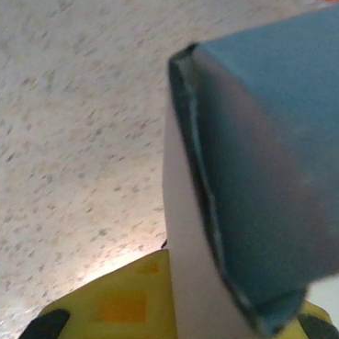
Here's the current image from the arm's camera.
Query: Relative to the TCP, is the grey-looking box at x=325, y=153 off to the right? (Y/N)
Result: Y
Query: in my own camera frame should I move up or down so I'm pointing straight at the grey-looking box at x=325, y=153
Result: up
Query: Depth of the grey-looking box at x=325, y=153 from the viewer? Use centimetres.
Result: 4.2 cm
